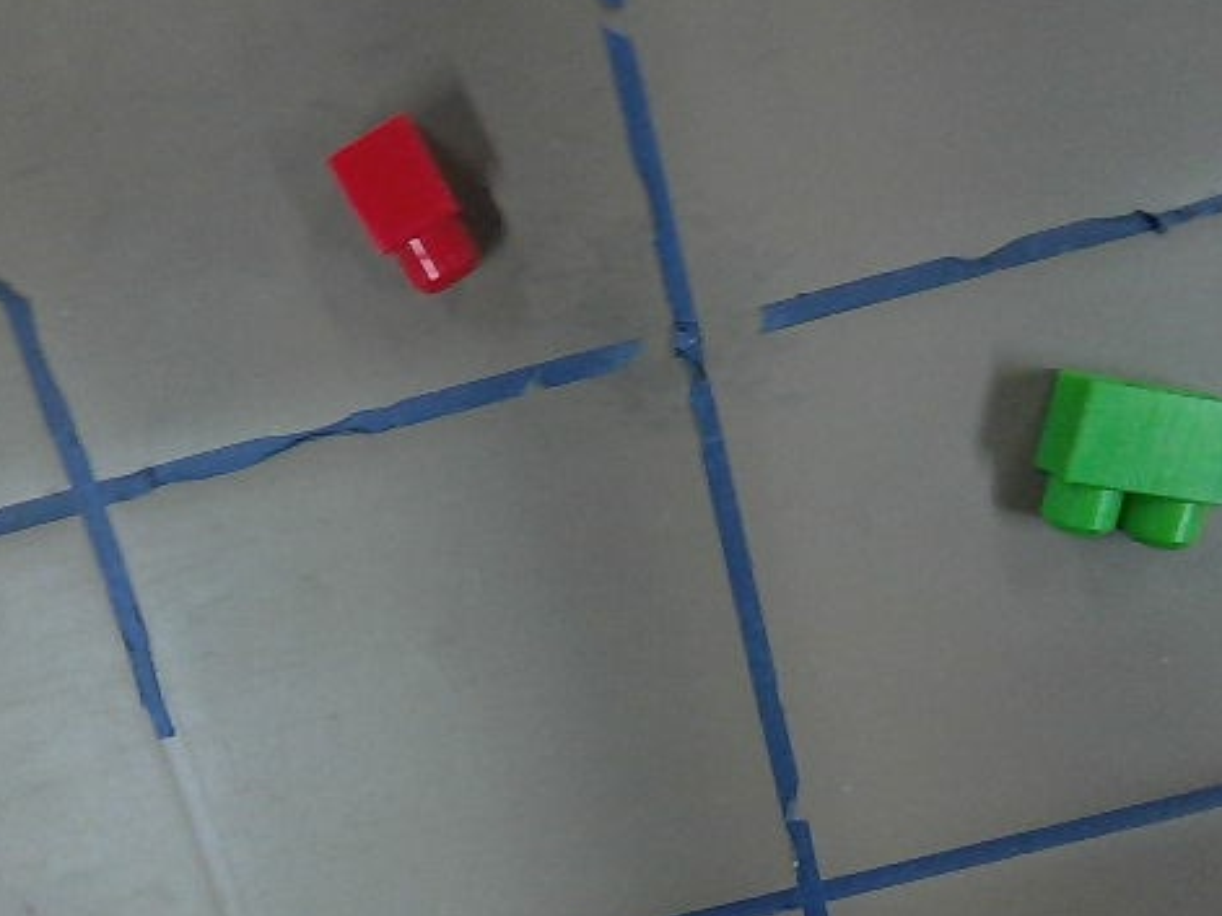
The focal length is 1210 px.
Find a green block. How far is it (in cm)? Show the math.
Position in the image: (1132, 455)
Opposite edges: (1130, 534), (1156, 386)
Size in the image = sqrt((1156 - 1130)^2 + (534 - 386)^2) = 150 px
Physical size ≈ 5.8 cm
Distance = focal length * physical size / size in the image = 1210 * 5.8 / 150 = 46.8 cm
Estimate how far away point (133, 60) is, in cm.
42.8
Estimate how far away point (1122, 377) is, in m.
0.457
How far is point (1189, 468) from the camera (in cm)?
43.1
